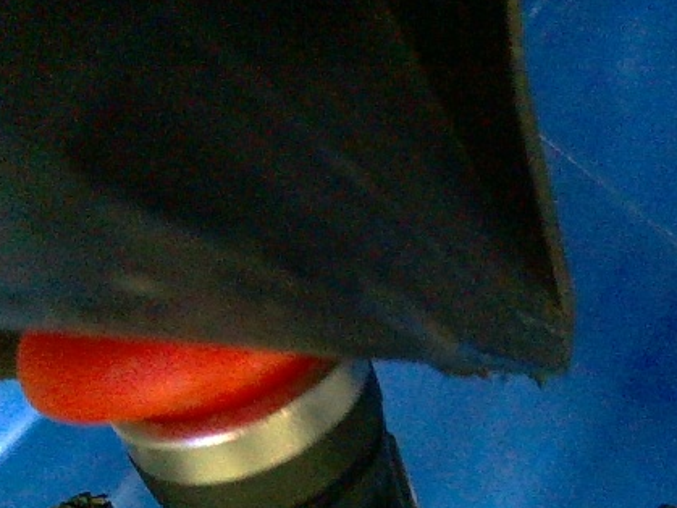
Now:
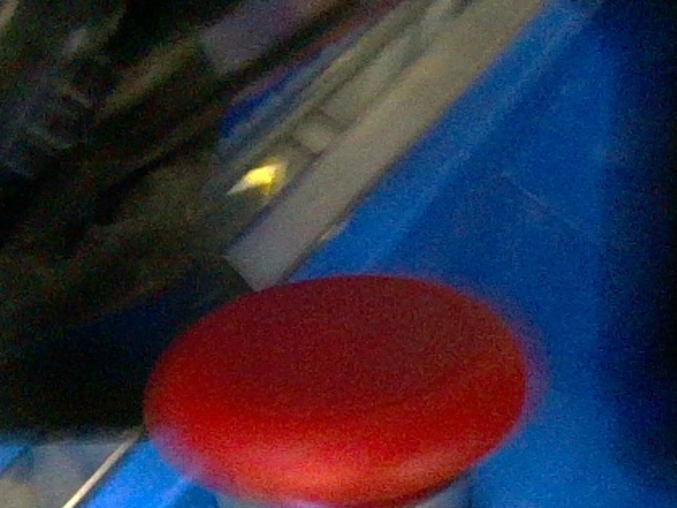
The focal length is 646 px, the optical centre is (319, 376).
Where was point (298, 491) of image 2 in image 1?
moved
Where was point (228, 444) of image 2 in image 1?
moved
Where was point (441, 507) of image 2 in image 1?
on the gripper
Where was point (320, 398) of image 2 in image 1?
moved
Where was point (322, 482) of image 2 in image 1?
moved
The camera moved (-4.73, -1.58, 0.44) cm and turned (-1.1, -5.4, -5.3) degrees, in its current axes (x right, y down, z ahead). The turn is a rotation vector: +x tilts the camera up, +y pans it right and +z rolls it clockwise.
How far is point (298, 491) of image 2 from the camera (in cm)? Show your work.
Match in image 1: it moved, so can't triangulate
Estimated depth ≈ 6.2 cm
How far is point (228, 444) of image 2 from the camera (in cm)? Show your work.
Match in image 1: it moved, so can't triangulate
Estimated depth ≈ 6.3 cm
